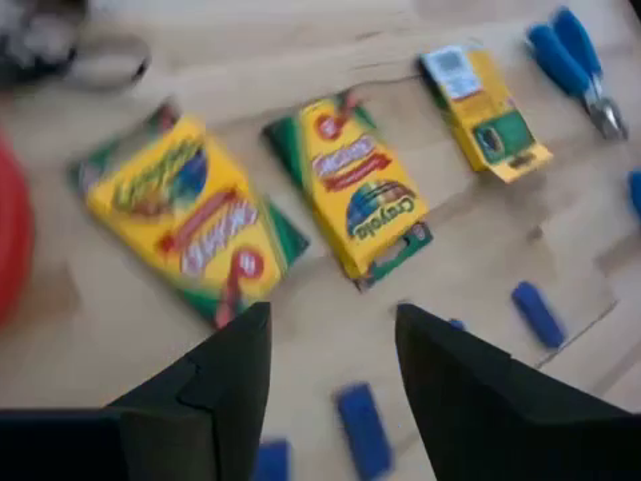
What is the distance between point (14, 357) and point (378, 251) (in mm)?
195

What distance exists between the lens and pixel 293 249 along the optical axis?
240 mm

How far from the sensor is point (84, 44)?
0.23 meters

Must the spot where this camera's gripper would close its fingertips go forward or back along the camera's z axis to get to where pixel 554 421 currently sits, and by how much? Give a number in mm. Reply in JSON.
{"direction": "back", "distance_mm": 57}

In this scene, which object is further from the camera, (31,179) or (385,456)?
(385,456)

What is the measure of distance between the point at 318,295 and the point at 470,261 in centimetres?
12.2

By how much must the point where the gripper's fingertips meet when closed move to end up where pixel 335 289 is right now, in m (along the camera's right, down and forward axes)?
(0.005, 0.009, 0.147)

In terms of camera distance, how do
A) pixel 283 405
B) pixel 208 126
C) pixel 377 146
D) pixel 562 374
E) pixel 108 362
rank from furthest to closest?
pixel 562 374 → pixel 377 146 → pixel 208 126 → pixel 283 405 → pixel 108 362

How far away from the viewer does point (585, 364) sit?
0.33 m

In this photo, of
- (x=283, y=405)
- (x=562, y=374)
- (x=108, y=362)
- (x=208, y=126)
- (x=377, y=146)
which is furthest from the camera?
(x=562, y=374)

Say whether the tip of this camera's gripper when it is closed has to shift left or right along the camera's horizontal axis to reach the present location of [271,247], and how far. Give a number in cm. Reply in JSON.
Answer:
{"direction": "left", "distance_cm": 3.0}

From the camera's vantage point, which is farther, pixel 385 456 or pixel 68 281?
pixel 385 456

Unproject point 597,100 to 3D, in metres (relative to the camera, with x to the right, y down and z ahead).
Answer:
(0.256, -0.129, 0.414)

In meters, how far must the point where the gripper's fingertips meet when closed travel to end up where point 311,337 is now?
0.14

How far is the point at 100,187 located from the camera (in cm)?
20.4

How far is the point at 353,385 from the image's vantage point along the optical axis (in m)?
0.24

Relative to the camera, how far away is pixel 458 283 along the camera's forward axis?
299mm

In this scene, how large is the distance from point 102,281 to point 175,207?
50mm

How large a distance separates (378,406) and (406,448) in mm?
29

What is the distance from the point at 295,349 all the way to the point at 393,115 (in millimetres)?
180

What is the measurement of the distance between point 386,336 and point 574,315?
173 mm

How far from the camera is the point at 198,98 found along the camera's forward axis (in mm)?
250

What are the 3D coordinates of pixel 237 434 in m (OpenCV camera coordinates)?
(-0.014, 0.033, 0.072)

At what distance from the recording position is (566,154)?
0.39 meters

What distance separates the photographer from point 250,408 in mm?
81

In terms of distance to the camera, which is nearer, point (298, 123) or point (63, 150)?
point (63, 150)

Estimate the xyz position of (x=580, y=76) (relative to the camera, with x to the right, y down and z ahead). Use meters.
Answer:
(0.233, -0.147, 0.402)
